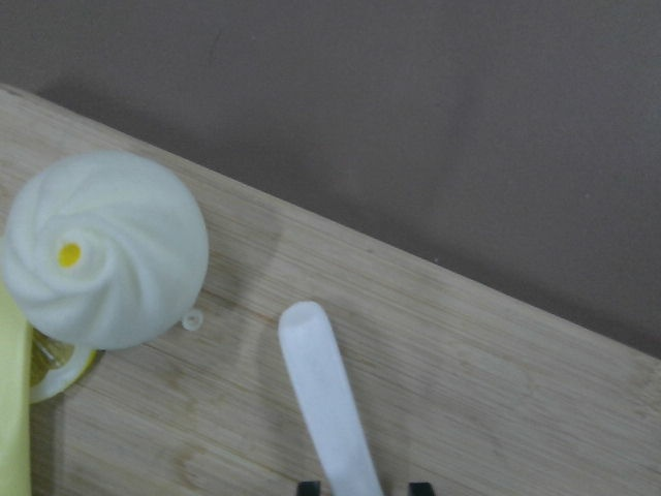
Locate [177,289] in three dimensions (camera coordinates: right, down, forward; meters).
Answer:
(-0.044, 0.011, 0.137)

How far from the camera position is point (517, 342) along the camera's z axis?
15.8 centimetres

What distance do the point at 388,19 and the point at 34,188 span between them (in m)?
0.127

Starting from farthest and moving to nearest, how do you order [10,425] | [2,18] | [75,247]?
[2,18] > [10,425] > [75,247]

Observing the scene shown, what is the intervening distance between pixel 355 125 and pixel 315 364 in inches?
3.34

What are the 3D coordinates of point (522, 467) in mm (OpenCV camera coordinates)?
(64, 72, 160)

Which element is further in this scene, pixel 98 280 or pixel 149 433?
pixel 149 433

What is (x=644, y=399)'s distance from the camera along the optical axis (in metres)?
0.156

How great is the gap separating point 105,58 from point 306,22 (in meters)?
0.075

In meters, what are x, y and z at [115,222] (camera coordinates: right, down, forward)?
(-0.056, -0.007, 0.126)

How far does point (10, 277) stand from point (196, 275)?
48 mm

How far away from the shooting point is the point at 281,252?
6.31 inches

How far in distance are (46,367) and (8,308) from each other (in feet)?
0.076

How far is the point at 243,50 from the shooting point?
0.174 meters

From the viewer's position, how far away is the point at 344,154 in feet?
0.568

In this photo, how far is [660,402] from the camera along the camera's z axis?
0.513ft

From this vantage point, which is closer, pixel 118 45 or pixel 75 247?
pixel 75 247

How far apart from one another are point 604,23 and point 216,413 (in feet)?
0.625

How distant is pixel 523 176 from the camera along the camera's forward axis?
17.0 centimetres

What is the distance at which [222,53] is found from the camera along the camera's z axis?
174 mm

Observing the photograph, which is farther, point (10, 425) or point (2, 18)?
point (2, 18)

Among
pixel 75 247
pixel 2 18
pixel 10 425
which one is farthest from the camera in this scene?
pixel 2 18

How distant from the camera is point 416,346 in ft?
0.523
